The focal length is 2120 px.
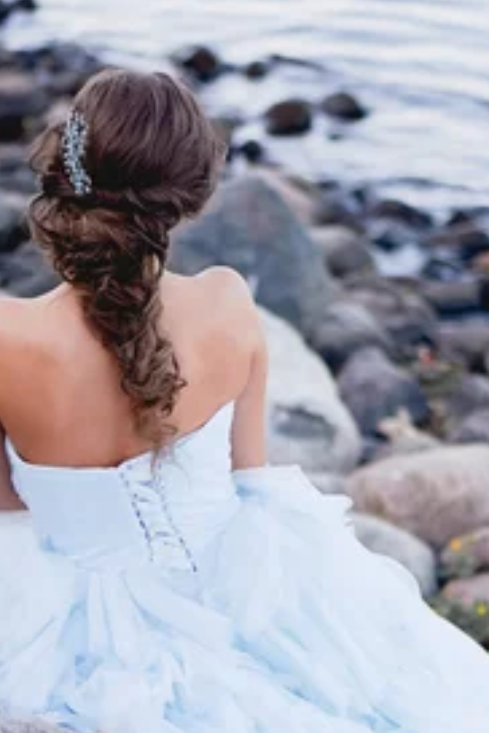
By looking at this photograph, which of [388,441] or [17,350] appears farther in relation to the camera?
[388,441]

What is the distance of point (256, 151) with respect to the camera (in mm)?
13852

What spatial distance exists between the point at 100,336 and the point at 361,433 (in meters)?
5.50

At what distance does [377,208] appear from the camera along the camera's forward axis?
1289 centimetres

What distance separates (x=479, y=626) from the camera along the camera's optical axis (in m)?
7.38

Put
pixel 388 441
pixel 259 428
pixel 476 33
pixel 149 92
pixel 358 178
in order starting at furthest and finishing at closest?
pixel 476 33
pixel 358 178
pixel 388 441
pixel 259 428
pixel 149 92

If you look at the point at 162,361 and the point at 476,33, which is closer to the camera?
the point at 162,361

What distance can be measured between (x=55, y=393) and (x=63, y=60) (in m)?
11.7

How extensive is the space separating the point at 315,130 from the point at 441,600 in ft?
24.2

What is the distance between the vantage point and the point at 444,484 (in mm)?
8396

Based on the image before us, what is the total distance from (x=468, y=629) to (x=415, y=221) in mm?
5762

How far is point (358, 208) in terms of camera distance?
13.1 m

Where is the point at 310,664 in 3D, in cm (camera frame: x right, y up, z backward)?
(13, -60, -422)

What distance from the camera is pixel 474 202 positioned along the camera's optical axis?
43.3ft

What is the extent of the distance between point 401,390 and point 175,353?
5623mm

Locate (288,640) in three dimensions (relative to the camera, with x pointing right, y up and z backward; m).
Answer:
(0.09, -0.55, -4.27)

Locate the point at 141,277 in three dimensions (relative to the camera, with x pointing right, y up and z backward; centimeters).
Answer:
(-20, 17, -404)

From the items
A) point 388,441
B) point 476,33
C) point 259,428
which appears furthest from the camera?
point 476,33

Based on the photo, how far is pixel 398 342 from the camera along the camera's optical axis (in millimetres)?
10759

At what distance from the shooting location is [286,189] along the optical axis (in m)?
12.7

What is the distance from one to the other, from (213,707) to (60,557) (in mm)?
530

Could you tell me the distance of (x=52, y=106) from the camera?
14.2 m

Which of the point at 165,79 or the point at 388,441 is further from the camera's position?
the point at 388,441
